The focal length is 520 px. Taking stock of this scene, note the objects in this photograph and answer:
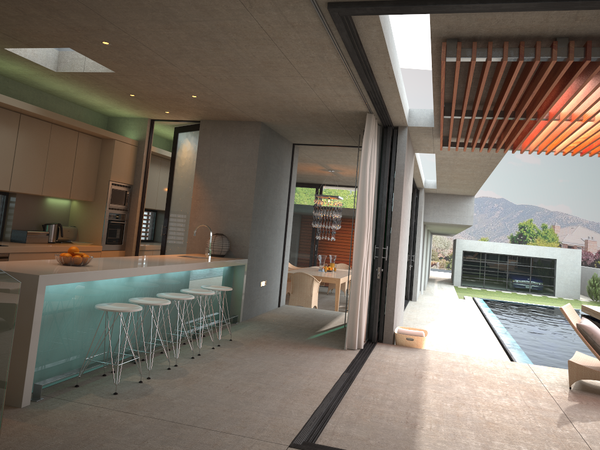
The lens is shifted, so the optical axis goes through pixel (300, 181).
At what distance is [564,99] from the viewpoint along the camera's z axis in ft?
15.9

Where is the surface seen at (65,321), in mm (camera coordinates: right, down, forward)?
(-1880, 1125, 4148)

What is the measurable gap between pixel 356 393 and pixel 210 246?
3026 mm

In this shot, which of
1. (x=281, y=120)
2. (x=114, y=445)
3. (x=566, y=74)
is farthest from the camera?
(x=281, y=120)

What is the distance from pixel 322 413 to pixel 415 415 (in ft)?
2.60

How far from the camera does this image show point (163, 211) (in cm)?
1031

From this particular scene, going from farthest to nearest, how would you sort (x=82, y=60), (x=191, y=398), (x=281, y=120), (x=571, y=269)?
1. (x=571, y=269)
2. (x=281, y=120)
3. (x=82, y=60)
4. (x=191, y=398)

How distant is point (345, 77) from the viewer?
5238 mm

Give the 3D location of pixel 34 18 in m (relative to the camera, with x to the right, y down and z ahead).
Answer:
(-2.24, -1.38, 4.37)

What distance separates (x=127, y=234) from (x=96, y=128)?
180 centimetres

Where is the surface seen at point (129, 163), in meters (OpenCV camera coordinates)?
(-2.66, -0.28, 8.07)

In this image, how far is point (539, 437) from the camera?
3.92m

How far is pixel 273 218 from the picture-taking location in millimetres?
8639

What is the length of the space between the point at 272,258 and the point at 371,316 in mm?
2292

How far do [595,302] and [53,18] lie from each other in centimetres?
3074

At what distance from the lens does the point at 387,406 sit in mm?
4334

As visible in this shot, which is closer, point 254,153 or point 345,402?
point 345,402

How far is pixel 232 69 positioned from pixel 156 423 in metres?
3.33

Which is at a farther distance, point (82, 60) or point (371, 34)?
point (82, 60)

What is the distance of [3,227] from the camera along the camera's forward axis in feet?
22.1

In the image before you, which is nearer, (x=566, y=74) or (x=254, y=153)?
(x=566, y=74)

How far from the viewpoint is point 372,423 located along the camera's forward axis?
3892 millimetres

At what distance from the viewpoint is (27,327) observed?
11.8 ft
